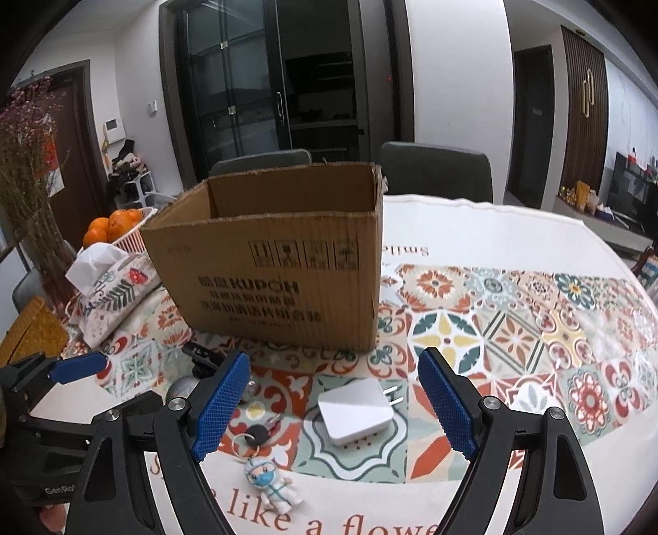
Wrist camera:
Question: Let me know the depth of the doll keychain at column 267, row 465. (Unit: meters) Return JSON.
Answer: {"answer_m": 0.146}

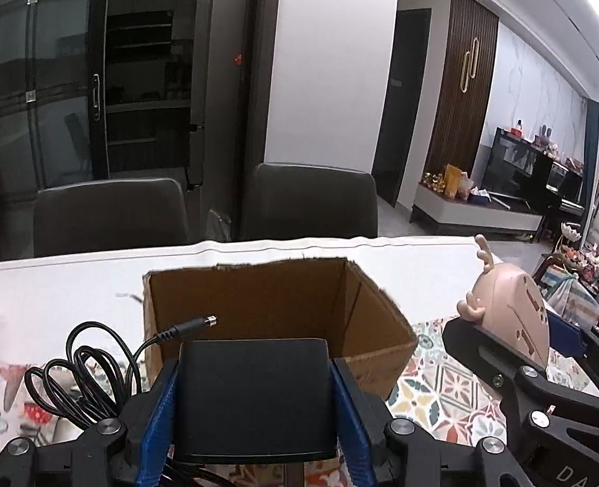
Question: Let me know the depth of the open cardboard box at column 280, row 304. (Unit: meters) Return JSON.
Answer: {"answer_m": 0.364}

